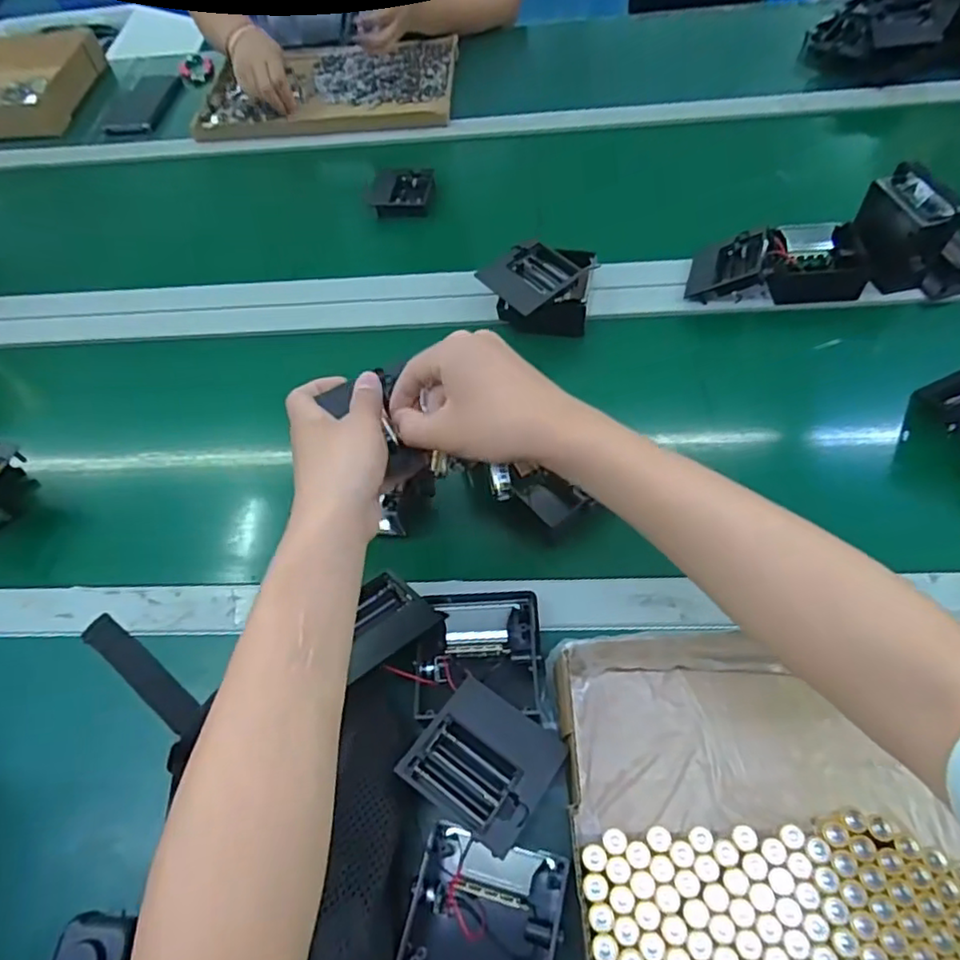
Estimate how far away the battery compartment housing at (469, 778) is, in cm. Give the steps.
Endpoints: (431, 721), (537, 806)
Real span ≈ 8.5 cm
Span in the image = √((537 − 431)² + (806 − 721)²) = 136 px
Focal length ≈ 620 px
Distance = focal length × real span / span in the image = 620 × 8.5 / 136 = 38.8 cm
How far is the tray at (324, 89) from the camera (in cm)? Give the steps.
Endpoints: (203, 104), (453, 82)
Real span ≈ 40.0 cm
Span in the image = √((453 − 203)² + (104 − 82)²) = 251 px
Distance = focal length × real span / span in the image = 620 × 40.0 / 251 = 98.8 cm
